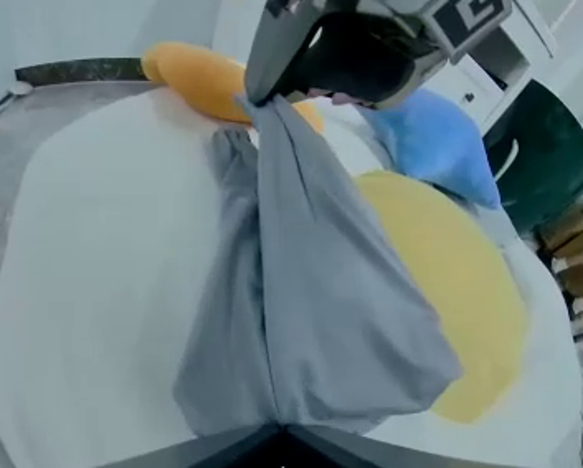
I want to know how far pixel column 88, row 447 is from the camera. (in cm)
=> The depth is 6.7 centimetres.
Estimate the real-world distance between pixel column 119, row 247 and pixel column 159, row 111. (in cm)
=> Around 21.5 centimetres.
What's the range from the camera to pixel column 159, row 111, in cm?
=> The depth is 28.3 centimetres.
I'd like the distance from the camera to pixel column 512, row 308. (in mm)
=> That's 268 millimetres.
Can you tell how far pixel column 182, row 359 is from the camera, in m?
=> Depth: 0.115 metres.
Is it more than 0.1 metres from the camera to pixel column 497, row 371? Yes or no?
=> yes
